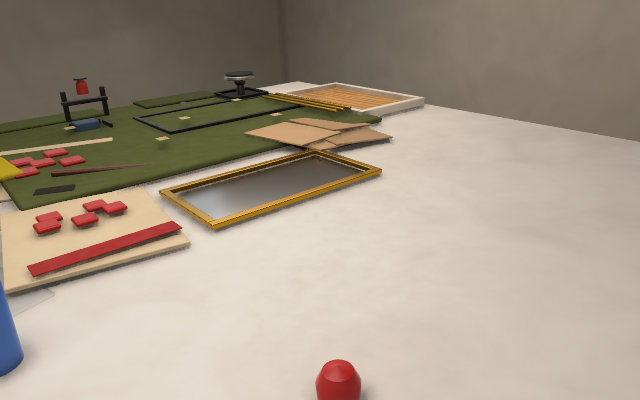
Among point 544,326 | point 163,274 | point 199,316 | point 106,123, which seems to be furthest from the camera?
point 106,123

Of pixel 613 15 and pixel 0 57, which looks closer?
pixel 613 15

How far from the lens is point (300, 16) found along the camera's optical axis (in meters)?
5.548

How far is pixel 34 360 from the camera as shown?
1017 mm

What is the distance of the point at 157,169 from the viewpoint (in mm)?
1994

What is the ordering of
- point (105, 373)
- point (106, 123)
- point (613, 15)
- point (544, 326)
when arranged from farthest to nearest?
point (613, 15) → point (106, 123) → point (544, 326) → point (105, 373)

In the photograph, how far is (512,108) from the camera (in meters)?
3.897

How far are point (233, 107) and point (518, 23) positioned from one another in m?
2.180

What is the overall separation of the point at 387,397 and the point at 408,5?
4.091m

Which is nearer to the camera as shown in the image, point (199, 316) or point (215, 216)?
point (199, 316)

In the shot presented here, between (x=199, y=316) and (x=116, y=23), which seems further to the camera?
(x=116, y=23)

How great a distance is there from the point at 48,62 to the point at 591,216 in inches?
177.05

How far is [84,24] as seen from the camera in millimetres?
4548

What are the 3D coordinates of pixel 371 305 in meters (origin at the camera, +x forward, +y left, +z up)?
(1.149, -0.116, -0.238)

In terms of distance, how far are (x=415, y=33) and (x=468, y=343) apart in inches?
151.51

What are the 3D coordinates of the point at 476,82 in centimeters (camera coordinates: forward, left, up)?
(407.8, -125.2, 94.0)

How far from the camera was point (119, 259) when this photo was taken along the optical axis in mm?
1349

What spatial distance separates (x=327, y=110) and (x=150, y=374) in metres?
1.950

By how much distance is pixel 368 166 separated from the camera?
77.03 inches

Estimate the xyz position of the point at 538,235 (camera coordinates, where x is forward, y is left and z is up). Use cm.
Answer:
(143.1, -61.3, -10.0)

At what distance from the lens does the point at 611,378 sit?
912 mm

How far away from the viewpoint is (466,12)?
3978 mm

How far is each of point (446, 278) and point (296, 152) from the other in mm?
1155
